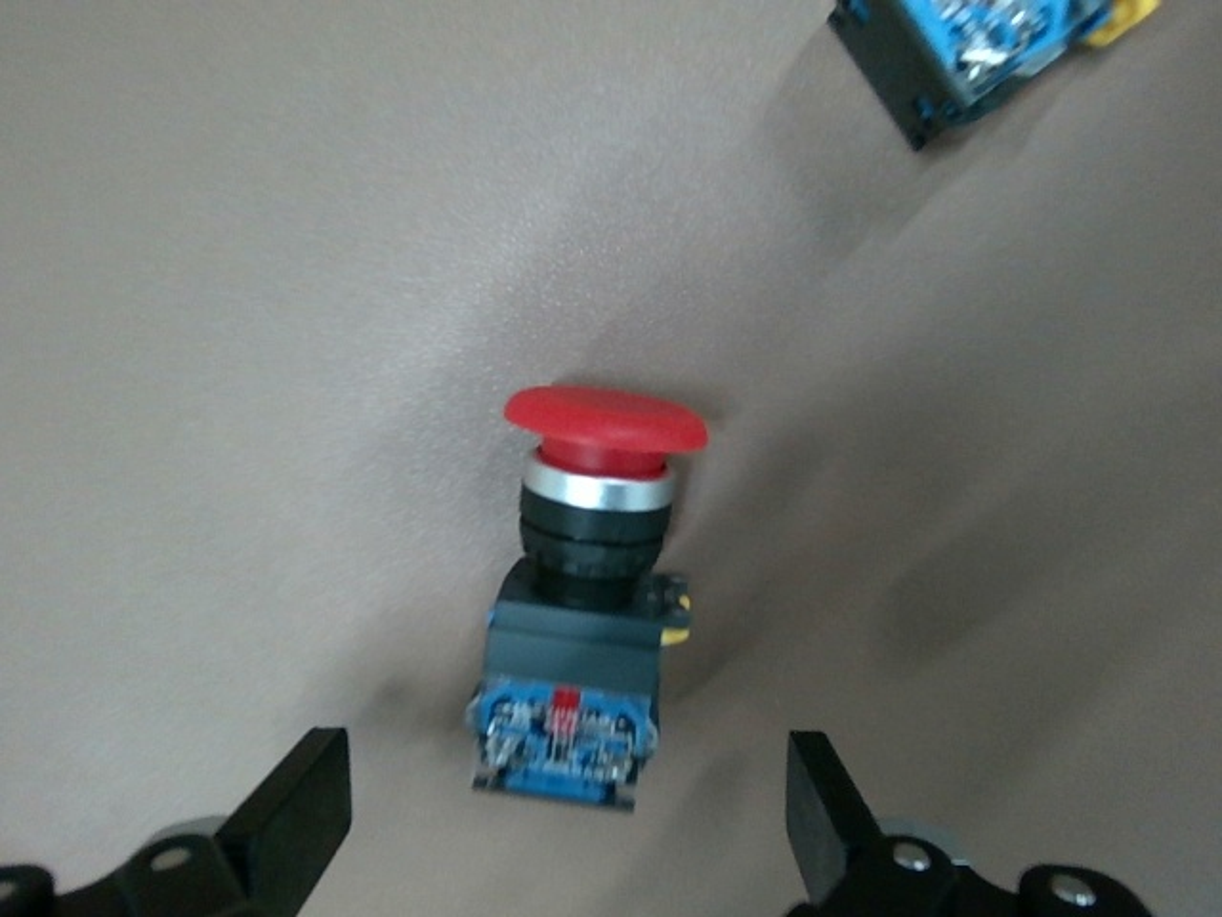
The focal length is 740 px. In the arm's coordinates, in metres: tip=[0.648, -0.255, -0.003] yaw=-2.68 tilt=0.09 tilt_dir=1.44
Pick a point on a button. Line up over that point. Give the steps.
Button: at (583, 575)
Going straight down, the gripper lands at: (570, 746)
Offset right in the picture ≈ 0.006 m
Offset up in the picture ≈ 0.046 m
Picture right, in the arm's axes = (cos(yaw), sin(yaw)) = (cos(-2.68), sin(-2.68)) = (-0.895, -0.445)
Picture up, in the arm's axes = (-sin(yaw), cos(yaw)) = (0.445, -0.895)
Move = offset right × picture right + offset up × picture up = 0.006 × (-0.895, -0.445) + 0.046 × (0.445, -0.895) = (0.015, -0.044) m
Goal = tip + move = (0.648, -0.255) + (0.015, -0.044) = (0.663, -0.299) m
Length of the move = √(0.015² + (-0.044)²) = 0.046 m
Lined up to begin with (within 0.02 m)? 0.046 ≥ 0.02, so no
